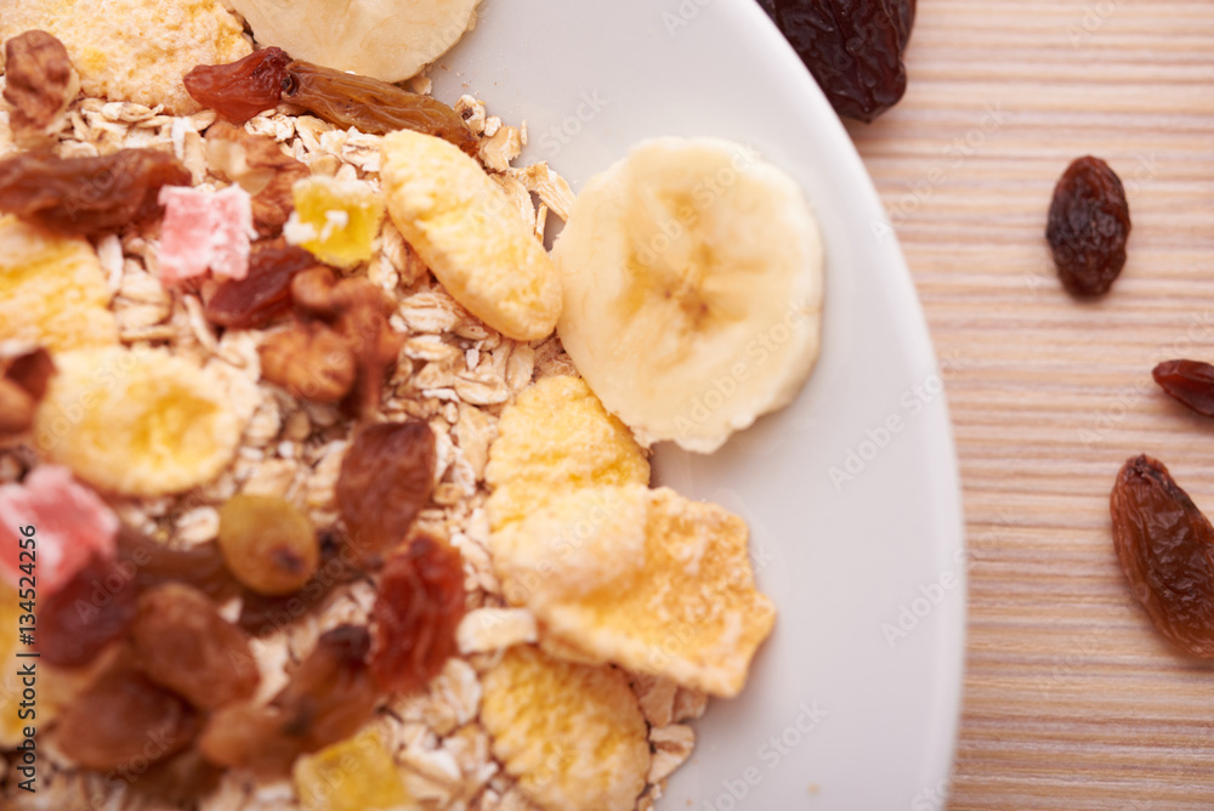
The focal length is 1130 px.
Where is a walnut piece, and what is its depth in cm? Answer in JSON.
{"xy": [256, 173], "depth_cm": 11.6}
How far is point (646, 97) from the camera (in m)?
0.122
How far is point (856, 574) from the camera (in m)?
0.108
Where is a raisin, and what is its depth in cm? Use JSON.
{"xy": [373, 106], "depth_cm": 12.3}
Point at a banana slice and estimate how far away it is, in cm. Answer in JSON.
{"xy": [691, 289], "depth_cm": 11.8}
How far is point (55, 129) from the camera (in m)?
0.117
